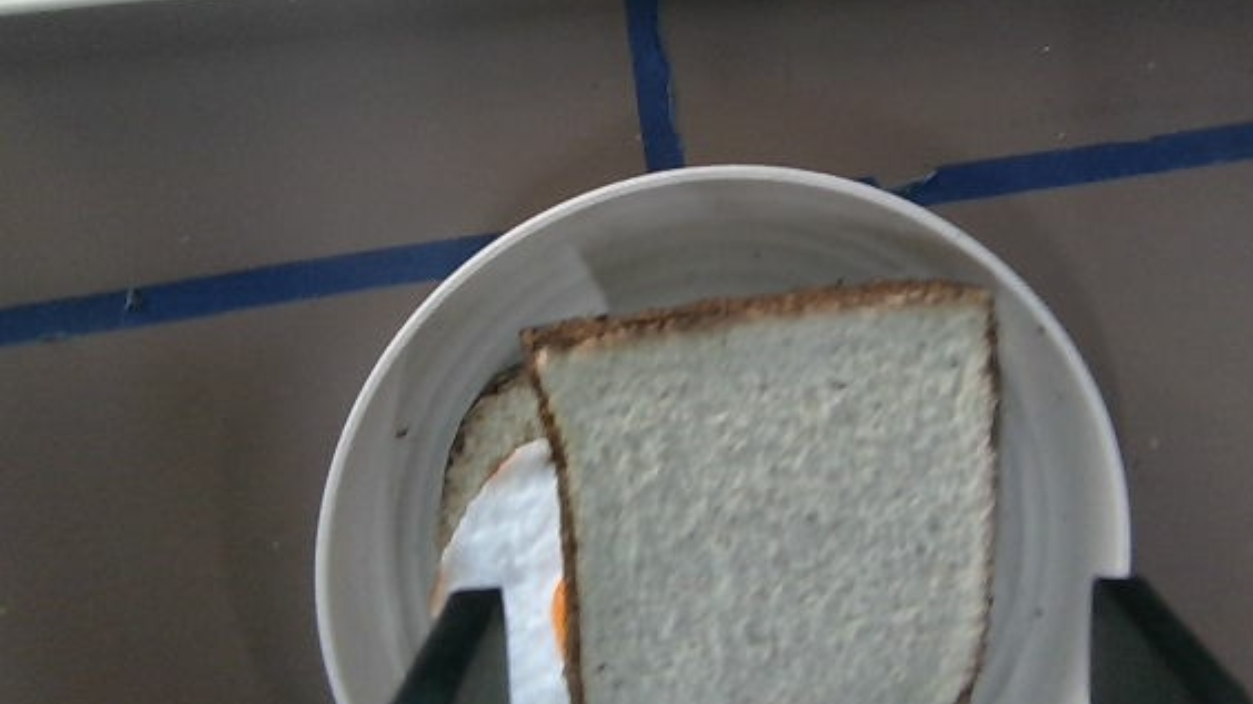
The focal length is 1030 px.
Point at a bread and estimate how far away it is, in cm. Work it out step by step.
Pixel: (778, 460)
Opposite edges: (565, 550), (991, 522)
Size in the image = sqrt((991 - 565)^2 + (550 - 522)^2) = 427 px
True size ≈ 9.9 cm
Depth = focal length * true size / size in the image = 1030 * 9.9 / 427 = 23.9 cm
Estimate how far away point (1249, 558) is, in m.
0.28
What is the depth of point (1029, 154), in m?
0.27
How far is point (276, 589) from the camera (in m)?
0.27
